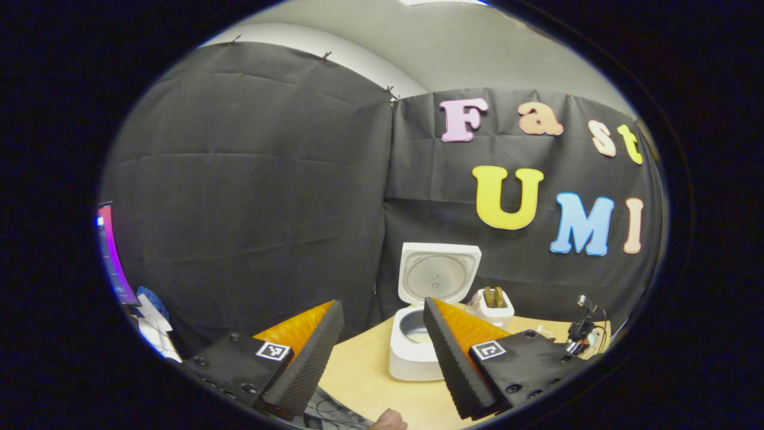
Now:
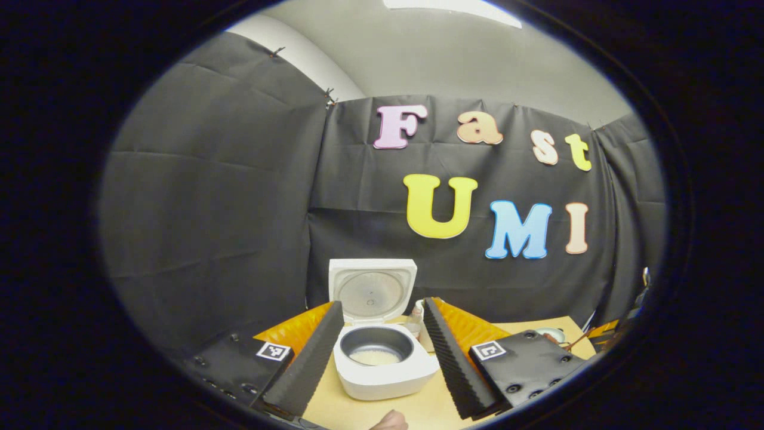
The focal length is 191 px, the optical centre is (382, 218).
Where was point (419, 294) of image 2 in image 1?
[483, 283]
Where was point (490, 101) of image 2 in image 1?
[544, 91]
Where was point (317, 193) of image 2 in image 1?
[392, 185]
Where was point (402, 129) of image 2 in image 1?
[466, 122]
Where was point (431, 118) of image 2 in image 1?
[493, 110]
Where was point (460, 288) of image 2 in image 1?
[520, 280]
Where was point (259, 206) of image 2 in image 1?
[338, 198]
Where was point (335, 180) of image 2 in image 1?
[409, 172]
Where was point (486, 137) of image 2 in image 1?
[547, 127]
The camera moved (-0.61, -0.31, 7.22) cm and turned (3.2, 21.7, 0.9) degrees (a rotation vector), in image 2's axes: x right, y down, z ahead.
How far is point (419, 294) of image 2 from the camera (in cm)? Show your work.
Same point in image 1: (483, 283)
Lens distortion: too large to triangulate
Depth by eye ≈ 88.7 cm
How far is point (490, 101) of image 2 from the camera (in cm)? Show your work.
Same point in image 1: (544, 91)
Lens distortion: too large to triangulate
Depth by eye ≈ 85.0 cm
